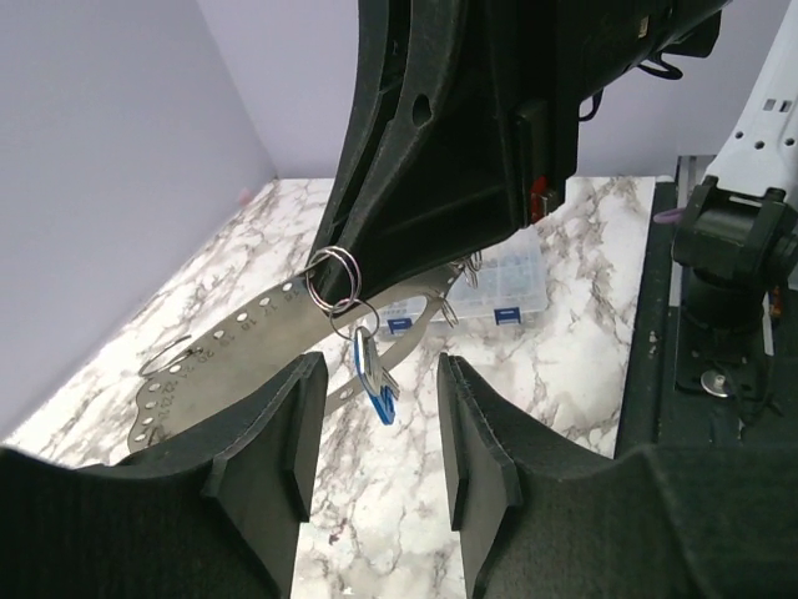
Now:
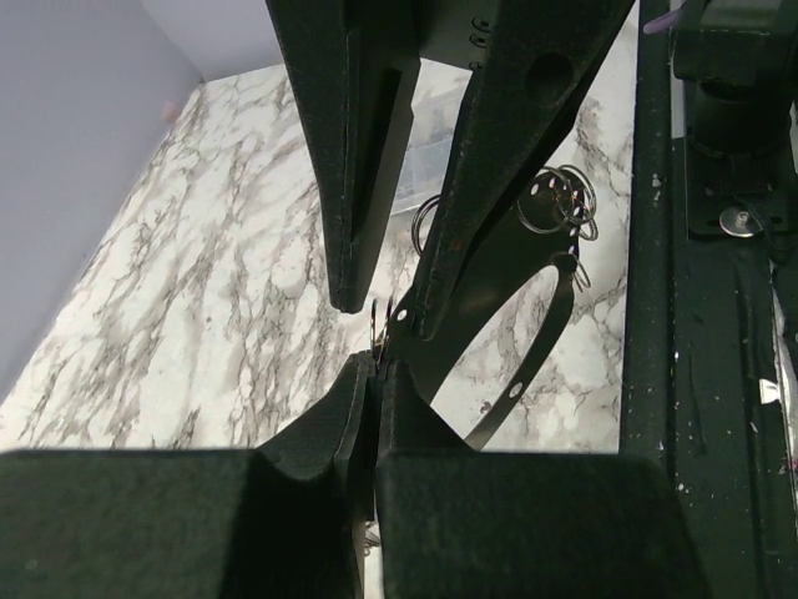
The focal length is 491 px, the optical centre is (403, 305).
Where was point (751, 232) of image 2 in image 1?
[726, 393]
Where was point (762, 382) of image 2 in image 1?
hidden
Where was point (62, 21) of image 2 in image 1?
[185, 114]
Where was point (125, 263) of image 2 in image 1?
[176, 315]
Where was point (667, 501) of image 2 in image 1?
on the gripper
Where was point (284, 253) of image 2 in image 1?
hidden
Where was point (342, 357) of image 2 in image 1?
[362, 434]
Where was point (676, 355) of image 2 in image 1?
hidden
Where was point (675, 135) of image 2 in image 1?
[671, 303]
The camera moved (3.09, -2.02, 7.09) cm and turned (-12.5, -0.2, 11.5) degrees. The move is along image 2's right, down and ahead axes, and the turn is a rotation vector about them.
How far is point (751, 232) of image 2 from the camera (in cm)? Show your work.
Same point in image 1: (726, 393)
Lens distortion: small
Corrected for the turn = (726, 393) rotated by (12.5, 0.2, -11.5) degrees = (729, 220)
Shift in x = 729 − 751 = -22 px
Pixels from centre = 729 − 403 = 326 px
Depth = (focal length × move right − pixels from centre × move ahead) ÷ shift = (491 × 3.09 − 326 × 7.09) ÷ (-22) = (1517.19 − 2311.34) ÷ (-22) = -794.15 ÷ (-22) = 36.1 cm
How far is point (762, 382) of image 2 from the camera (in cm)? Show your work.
Same point in image 1: hidden, so can't triangulate
Depth ≈ 30.9 cm
